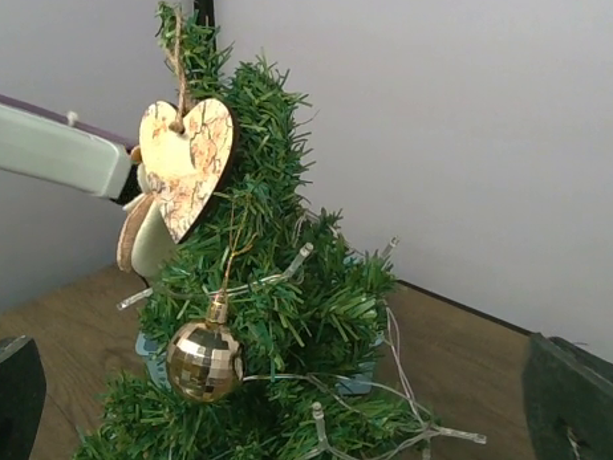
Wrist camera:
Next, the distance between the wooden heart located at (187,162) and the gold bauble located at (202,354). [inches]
Around 3.9 inches.
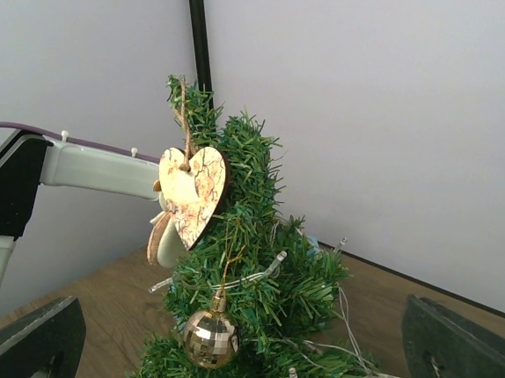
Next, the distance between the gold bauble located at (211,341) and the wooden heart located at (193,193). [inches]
Around 4.0 inches.
